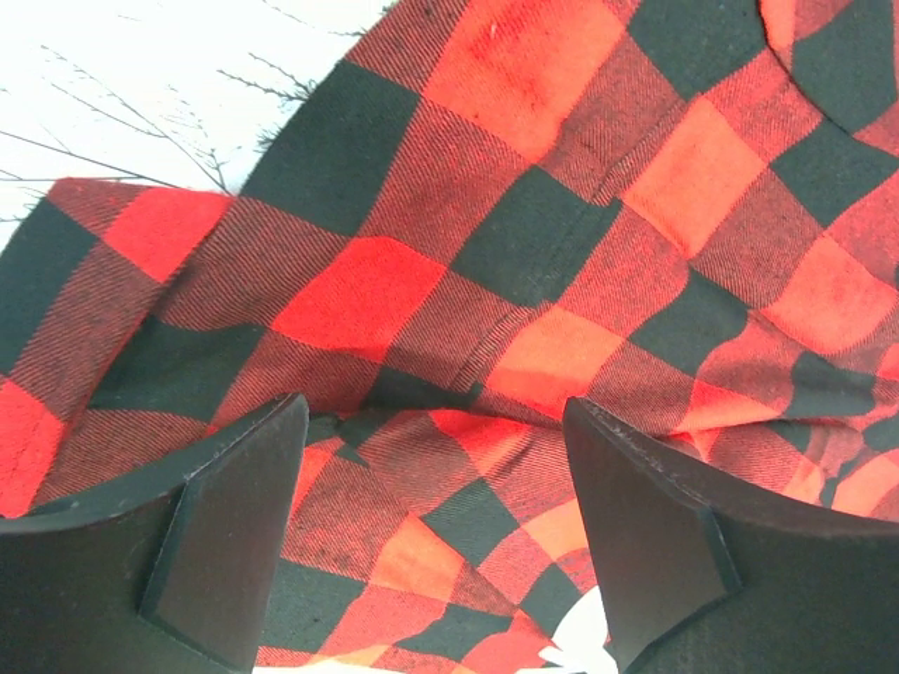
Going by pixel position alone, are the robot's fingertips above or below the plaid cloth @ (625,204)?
below

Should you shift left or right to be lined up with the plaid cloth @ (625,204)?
right

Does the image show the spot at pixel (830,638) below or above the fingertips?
below

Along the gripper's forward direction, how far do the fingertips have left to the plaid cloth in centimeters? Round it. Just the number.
7

